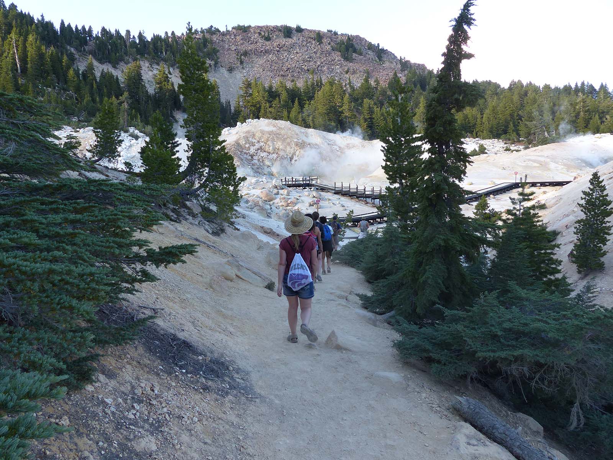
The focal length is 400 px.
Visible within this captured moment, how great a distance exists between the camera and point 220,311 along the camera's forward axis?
739 cm

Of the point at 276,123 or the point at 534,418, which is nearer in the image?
the point at 534,418

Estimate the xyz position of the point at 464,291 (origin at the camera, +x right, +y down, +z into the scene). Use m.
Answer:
(3.40, 1.33, 8.48)

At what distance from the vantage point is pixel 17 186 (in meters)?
4.87

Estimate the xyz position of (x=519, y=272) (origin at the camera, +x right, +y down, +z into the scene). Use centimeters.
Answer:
(446, 89, 827)

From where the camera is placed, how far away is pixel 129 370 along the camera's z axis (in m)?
3.82

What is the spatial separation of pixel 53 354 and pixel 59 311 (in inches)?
22.4

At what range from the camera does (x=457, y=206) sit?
8570mm

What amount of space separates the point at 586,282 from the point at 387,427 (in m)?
19.2

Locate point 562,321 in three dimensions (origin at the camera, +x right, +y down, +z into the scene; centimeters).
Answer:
(328, 117, 506)

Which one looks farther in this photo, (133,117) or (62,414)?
(133,117)

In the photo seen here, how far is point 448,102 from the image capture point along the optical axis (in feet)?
28.0

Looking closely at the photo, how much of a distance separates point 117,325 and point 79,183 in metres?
2.09

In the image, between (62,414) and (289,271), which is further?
(289,271)

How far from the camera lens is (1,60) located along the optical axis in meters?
64.0

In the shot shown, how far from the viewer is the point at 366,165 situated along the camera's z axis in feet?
206

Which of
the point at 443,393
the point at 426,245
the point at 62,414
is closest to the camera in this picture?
the point at 62,414

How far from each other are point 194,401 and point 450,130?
23.6 feet

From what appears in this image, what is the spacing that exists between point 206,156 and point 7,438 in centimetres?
1968

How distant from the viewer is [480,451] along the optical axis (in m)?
3.88

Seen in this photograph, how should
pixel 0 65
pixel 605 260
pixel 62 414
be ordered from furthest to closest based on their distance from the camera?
pixel 0 65, pixel 605 260, pixel 62 414

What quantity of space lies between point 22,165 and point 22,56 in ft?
284

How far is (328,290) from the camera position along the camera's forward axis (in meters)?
11.0
